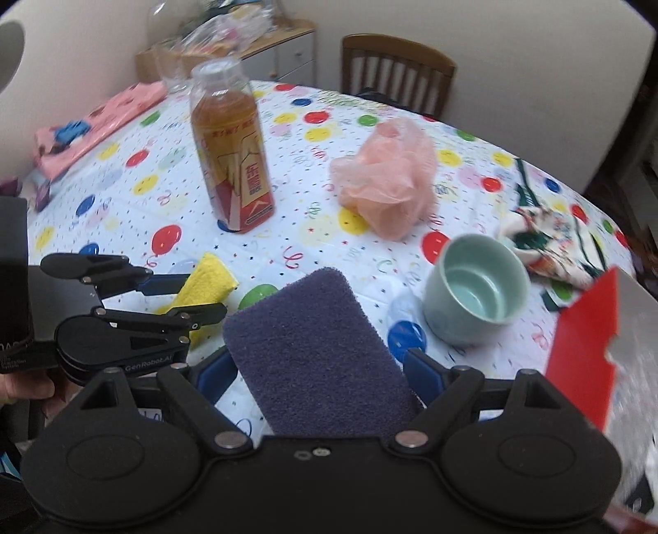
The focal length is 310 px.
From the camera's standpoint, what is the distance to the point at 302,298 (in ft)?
0.47

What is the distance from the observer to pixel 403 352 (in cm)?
25.2

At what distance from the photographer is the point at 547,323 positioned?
0.27m

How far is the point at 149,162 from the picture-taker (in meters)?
0.41

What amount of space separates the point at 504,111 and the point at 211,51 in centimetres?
99.9

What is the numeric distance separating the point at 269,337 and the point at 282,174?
29.7 cm

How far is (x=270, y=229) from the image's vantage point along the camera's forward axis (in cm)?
32.8

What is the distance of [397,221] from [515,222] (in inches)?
5.59

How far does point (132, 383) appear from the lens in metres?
0.09

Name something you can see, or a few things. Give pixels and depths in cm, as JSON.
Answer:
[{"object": "scrub sponge", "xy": [317, 353], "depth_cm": 13.4}, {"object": "bottle", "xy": [230, 152], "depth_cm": 24.2}, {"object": "cup", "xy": [477, 288], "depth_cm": 26.1}, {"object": "pink pouf", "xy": [387, 181], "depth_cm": 26.3}]

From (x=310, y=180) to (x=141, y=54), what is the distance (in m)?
0.75

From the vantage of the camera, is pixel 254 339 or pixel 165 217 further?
pixel 165 217

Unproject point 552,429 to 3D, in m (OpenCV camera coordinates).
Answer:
(0.054, 0.035, 0.051)

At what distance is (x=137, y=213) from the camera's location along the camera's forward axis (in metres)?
0.34

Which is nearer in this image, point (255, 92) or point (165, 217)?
point (165, 217)

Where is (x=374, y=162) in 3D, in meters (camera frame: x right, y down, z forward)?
(0.051, -0.115, 0.281)

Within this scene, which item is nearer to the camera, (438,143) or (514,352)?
(514,352)

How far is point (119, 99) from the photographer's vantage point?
1.818 feet
